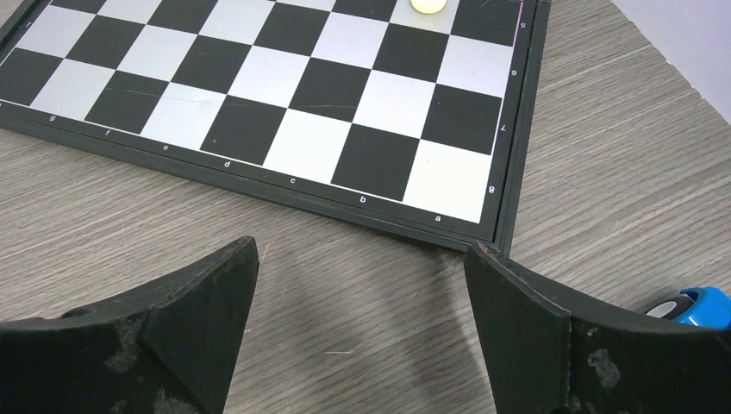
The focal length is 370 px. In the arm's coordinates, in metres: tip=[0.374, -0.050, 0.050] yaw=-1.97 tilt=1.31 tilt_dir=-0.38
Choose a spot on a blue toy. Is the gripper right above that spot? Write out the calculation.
Blue toy: pixel (699, 308)
Where the gripper would land: (366, 273)
Error right in the picture ≈ 0.130 m
Error up in the picture ≈ -0.022 m
Picture right, in the arm's axes = (cos(yaw), sin(yaw)) = (cos(-1.97), sin(-1.97)) = (-0.389, -0.921)
Picture up, in the arm's axes = (-sin(yaw), cos(yaw)) = (0.921, -0.389)
Move = error right × picture right + error up × picture up = 0.130 × (-0.389, -0.921) + (-0.022) × (0.921, -0.389) = (-0.071, -0.111) m
Goal = tip + move = (0.374, -0.050) + (-0.071, -0.111) = (0.303, -0.161) m
Distance to move = √((-0.071)² + (-0.111)²) = 0.132 m
Lined up (within 0.02 m)? 0.132 ≥ 0.02, so no
